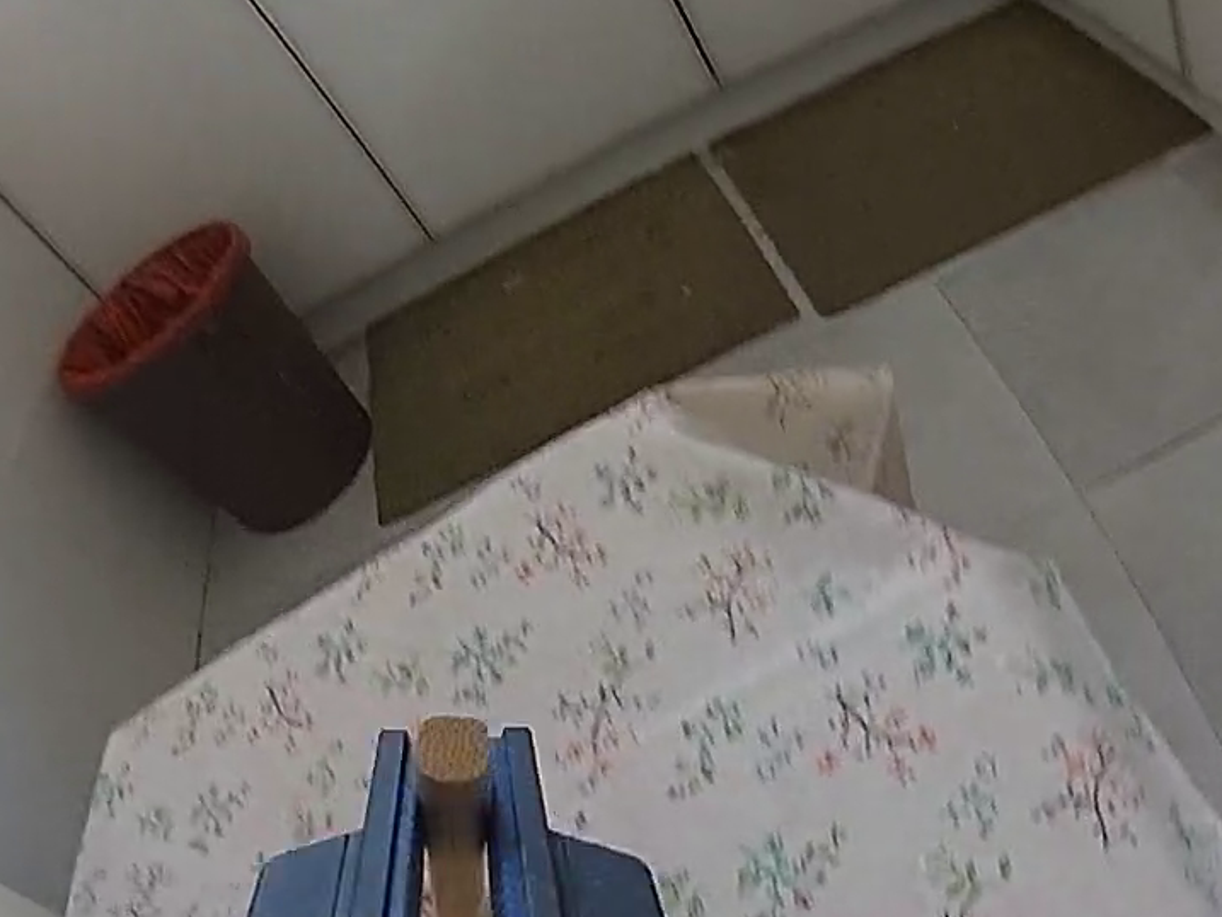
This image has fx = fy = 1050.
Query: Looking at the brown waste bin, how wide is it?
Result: about 8.9 in
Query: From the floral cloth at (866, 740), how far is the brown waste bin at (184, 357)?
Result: about 31.3 in
